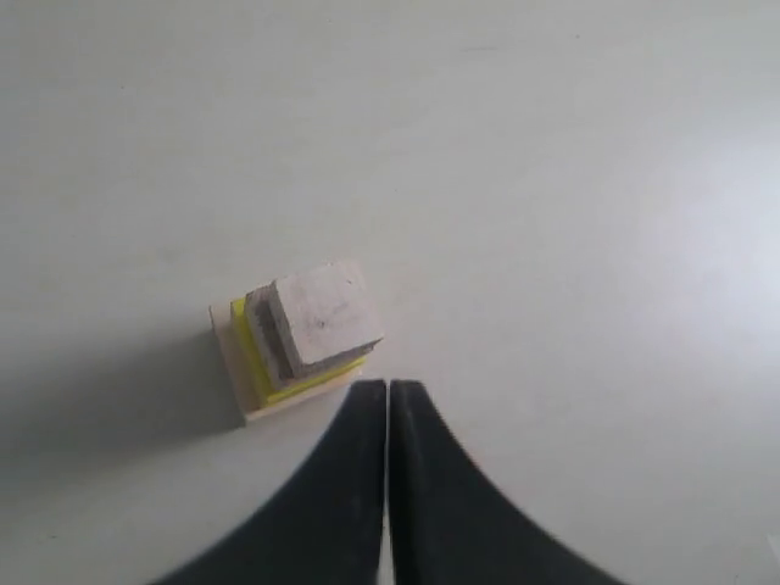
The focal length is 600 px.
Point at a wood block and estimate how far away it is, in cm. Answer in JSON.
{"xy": [323, 311], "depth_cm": 26.1}
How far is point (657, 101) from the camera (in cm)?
63.0
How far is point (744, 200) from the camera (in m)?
0.620
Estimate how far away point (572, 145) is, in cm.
59.0
